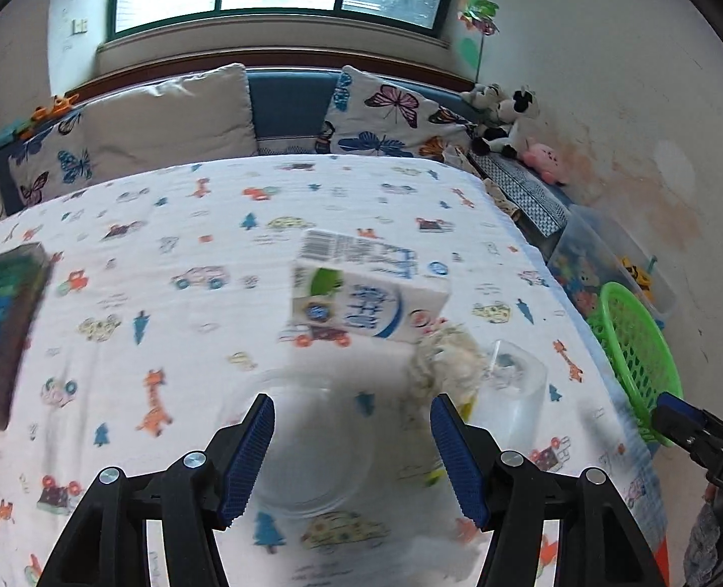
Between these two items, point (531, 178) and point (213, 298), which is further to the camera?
point (531, 178)

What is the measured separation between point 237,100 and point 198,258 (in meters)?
0.859

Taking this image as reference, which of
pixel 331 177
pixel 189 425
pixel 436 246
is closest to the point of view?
pixel 189 425

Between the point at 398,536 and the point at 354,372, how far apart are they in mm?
119

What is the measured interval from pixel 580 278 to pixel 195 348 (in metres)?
0.956

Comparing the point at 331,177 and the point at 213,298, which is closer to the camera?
the point at 213,298

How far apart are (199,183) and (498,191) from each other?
100.2cm

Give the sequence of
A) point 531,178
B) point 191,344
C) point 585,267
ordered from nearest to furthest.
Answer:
point 191,344, point 585,267, point 531,178

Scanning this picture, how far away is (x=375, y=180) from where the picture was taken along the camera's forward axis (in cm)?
42.6

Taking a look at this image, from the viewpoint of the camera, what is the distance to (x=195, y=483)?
59 millimetres

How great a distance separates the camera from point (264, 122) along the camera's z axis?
37.46 inches

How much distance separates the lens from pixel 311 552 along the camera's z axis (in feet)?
0.427

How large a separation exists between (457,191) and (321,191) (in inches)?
8.65

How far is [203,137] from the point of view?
79.9cm

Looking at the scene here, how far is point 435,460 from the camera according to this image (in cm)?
18.2

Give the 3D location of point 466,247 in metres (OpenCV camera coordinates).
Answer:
(0.126, -0.057, 0.355)

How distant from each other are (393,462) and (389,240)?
0.735 feet

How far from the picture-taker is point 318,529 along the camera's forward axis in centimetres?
14.0

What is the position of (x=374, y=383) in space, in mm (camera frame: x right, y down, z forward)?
(9, 64, 215)

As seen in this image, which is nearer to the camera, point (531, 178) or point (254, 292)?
point (254, 292)

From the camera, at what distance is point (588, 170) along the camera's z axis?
89.2 cm

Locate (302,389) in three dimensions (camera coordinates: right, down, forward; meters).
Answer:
(-0.040, 0.065, 0.201)

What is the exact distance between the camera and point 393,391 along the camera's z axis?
0.699 ft
